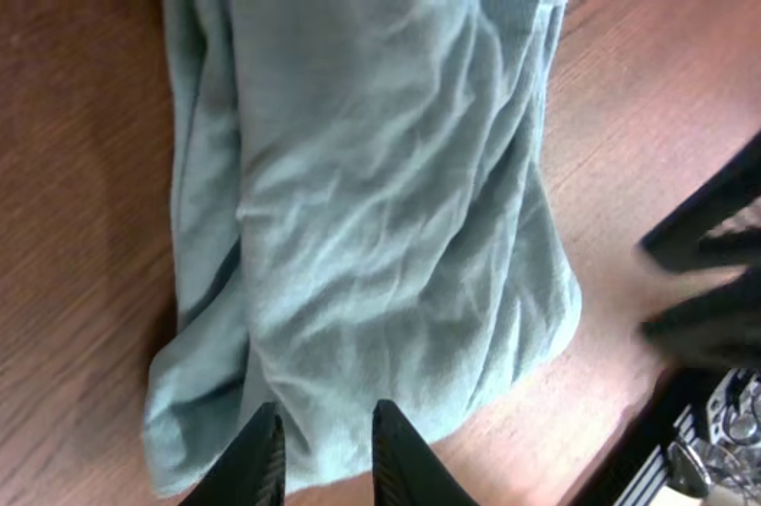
The distance from the camera to the grey garment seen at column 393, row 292 is 15.3 cm.
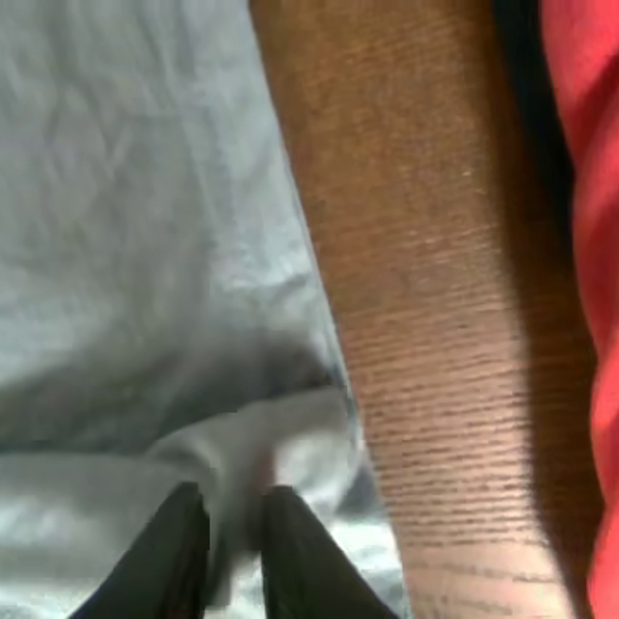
The distance from the camera to the grey garment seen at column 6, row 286 is 14.2 cm.
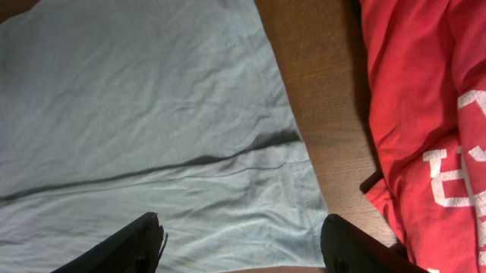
The distance from the camera to the cloth seen at column 149, row 127 is 26.6 cm.
